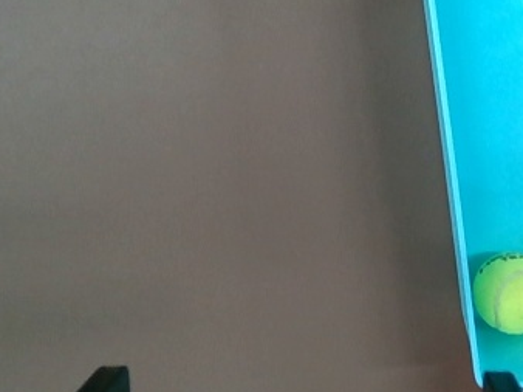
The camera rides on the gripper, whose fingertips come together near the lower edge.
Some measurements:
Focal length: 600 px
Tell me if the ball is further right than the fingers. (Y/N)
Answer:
Y
